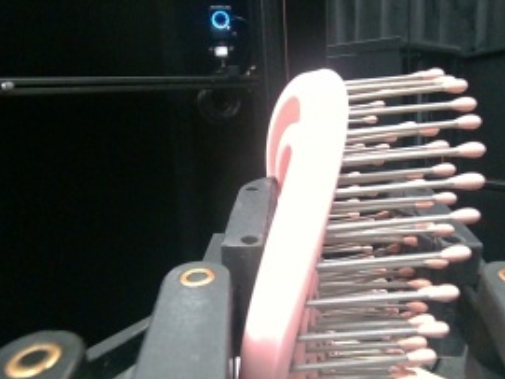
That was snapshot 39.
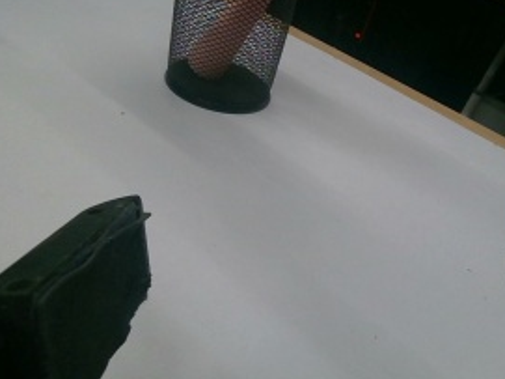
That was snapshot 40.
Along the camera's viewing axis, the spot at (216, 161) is 0.25 m out.
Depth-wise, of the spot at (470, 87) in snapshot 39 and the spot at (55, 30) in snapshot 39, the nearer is the spot at (55, 30) in snapshot 39.
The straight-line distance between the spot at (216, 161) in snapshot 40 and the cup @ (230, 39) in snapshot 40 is 0.08 m.
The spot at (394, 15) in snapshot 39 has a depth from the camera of 2.02 m.
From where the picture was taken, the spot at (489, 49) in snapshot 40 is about 1.45 m away.
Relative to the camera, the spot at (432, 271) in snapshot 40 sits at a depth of 0.21 m.
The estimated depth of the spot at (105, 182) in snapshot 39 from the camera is 1.21 m.
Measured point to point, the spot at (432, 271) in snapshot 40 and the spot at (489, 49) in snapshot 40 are 1.59 m apart.
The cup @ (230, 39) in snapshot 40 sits 0.27 m from the camera.
